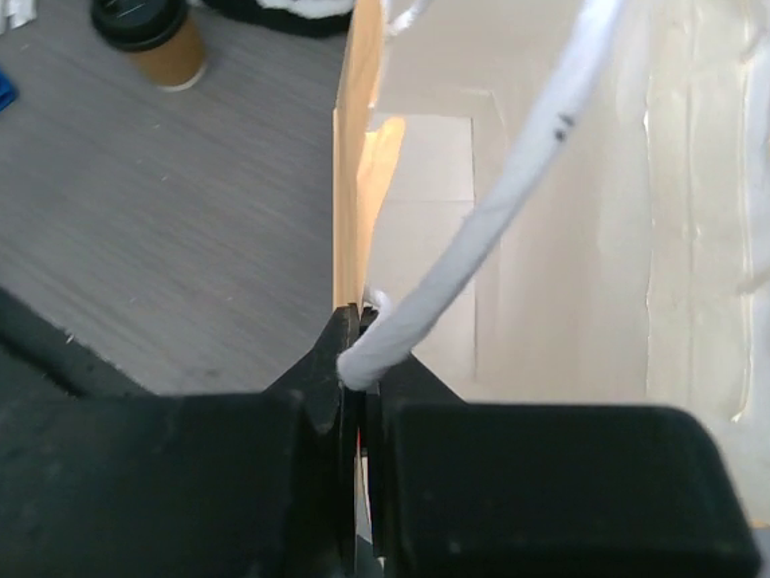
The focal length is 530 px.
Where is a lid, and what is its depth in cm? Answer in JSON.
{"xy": [140, 6], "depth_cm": 45.7}
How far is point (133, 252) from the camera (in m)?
0.51
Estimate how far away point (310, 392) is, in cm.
8.7
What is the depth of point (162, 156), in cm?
53.3
